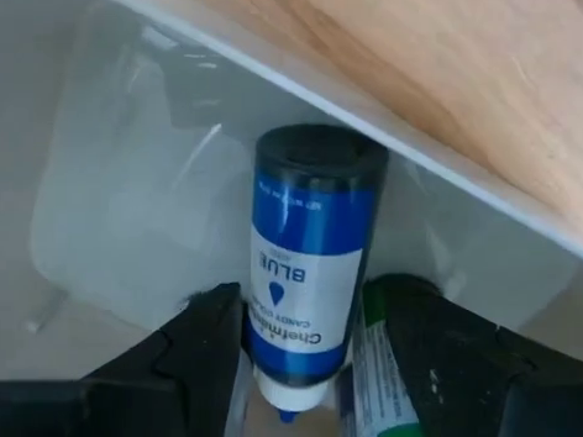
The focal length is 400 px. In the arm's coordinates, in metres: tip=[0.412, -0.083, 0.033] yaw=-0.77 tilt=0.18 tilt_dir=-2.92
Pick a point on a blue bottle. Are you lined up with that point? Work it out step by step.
Blue bottle: pixel (308, 258)
Going straight down, the gripper lands at: (310, 289)
Gap right in the image ≈ 0.000 m
Gap up in the image ≈ 0.019 m
Image right, in the arm's axes = (cos(yaw), sin(yaw)) = (cos(-0.77), sin(-0.77)) = (0.718, -0.696)
Image up, in the arm's axes = (-sin(yaw), cos(yaw)) = (0.696, 0.718)
Move = gap right × image right + gap up × image up = 0.000 × (0.718, -0.696) + 0.019 × (0.696, 0.718) = (0.013, 0.014) m
New position = tip + move = (0.412, -0.083) + (0.013, 0.014) = (0.425, -0.069) m
Length of the move = √(0.013² + 0.014²) = 0.019 m
Lined up (within 0.02 m)? 0.019 < 0.02, so yes
